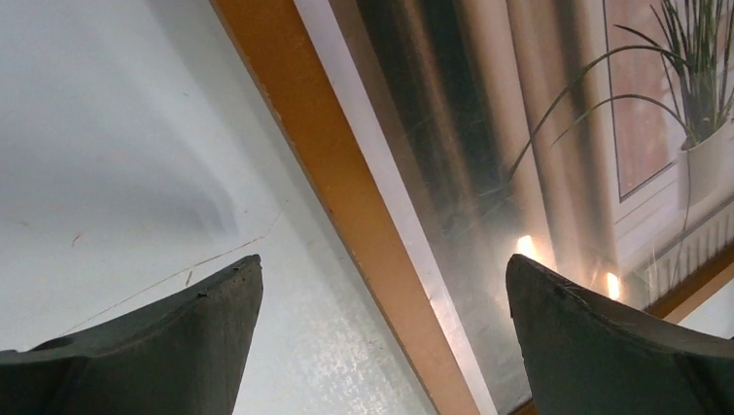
Length of the straight line joining the surface at (112, 119) and the surface at (125, 135)? Answer in m. Answer in a sentence.
The segment joining the surface at (112, 119) and the surface at (125, 135) has a length of 0.006 meters.
Does the surface at (480, 294) or the surface at (112, 119) sit farther from the camera? Answer in a sentence.
Of the surface at (480, 294) and the surface at (112, 119), the more remote from the camera is the surface at (480, 294).
How far does the camera sit from the surface at (114, 289)? Answer in m. Answer in a sentence.
The distance between the lens and the surface at (114, 289) is 0.149 meters.
Work out which of the surface at (472, 325) and the surface at (472, 160) is closer to the camera. Answer in a sentence.
In the depth comparison of the surface at (472, 325) and the surface at (472, 160), the closer one is the surface at (472, 160).
What depth would a depth sensor at the camera report for the surface at (125, 135)? Answer in m. Answer in a sentence.
In this image, the depth of the surface at (125, 135) is roughly 0.134 meters.
Where along the depth axis is the surface at (299, 219), counting from the camera? Answer in m. Answer in a sentence.
As far as I can tell, the surface at (299, 219) is 0.166 meters from the camera.
The surface at (472, 160) to the surface at (114, 289), how far? Answer in m. Answer in a sentence.
From the surface at (472, 160) to the surface at (114, 289) it is 0.147 meters.
